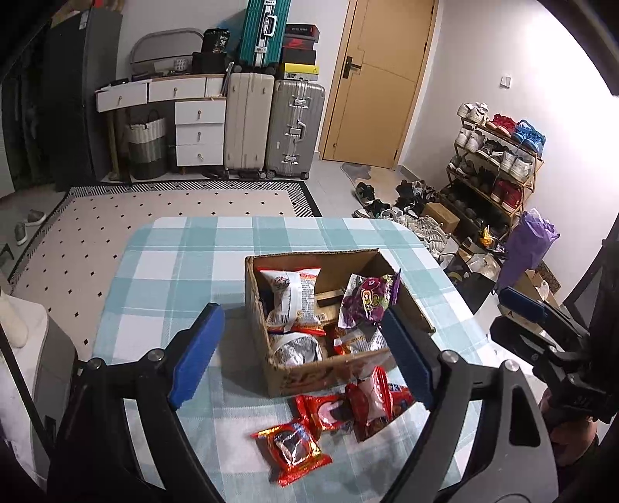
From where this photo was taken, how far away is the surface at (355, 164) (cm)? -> Approx. 256.9 cm.
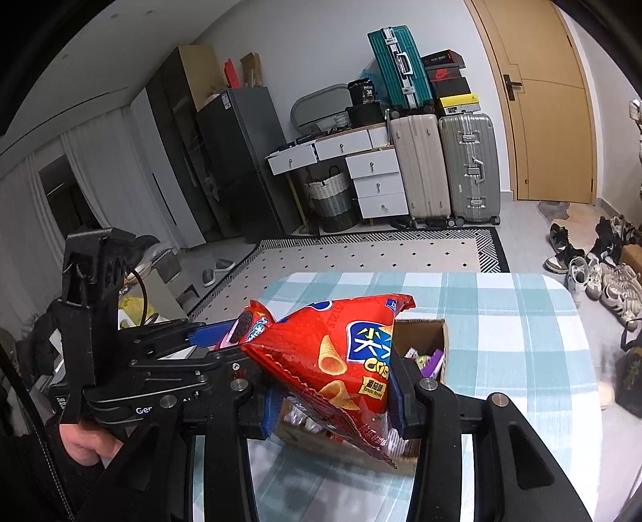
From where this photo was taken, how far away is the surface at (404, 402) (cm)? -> Approx. 7.4 cm.
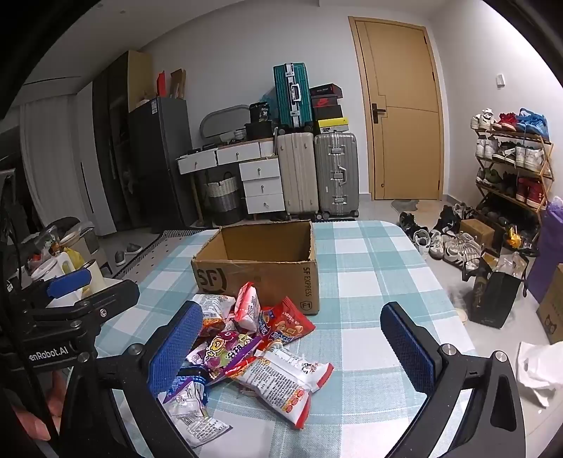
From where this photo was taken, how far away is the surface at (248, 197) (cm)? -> Approx. 220.8 cm.
